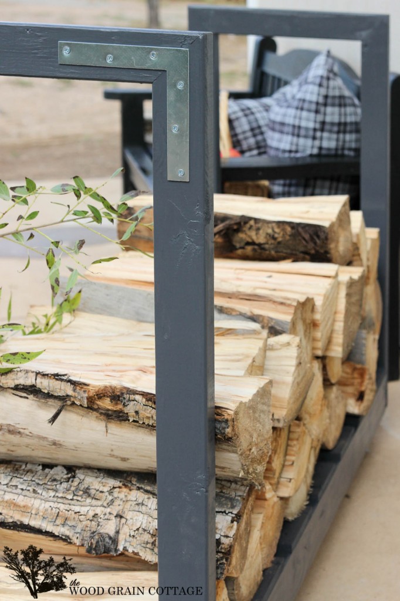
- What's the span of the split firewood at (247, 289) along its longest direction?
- 0.38 meters
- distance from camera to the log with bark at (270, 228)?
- 2.03 meters
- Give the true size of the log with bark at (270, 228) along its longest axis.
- 0.39 meters
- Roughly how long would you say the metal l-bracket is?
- 0.21 meters
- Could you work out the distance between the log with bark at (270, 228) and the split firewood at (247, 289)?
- 0.17 meters
